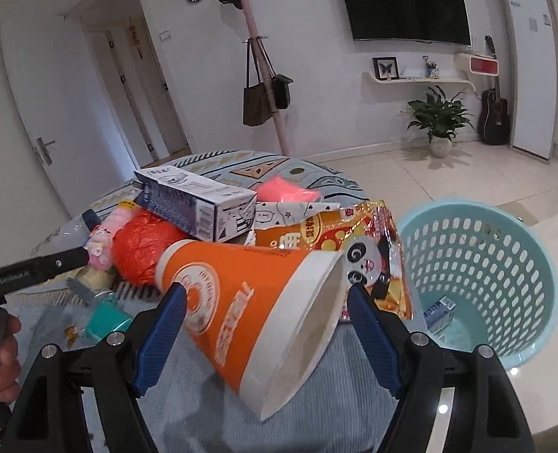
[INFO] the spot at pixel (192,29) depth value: 126.1 cm.
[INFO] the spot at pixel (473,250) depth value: 33.9 cm.
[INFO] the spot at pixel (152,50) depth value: 231.9 cm.
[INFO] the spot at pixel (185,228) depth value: 21.1 cm.
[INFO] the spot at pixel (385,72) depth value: 145.1 cm.
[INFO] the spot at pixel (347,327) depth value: 14.9 cm.
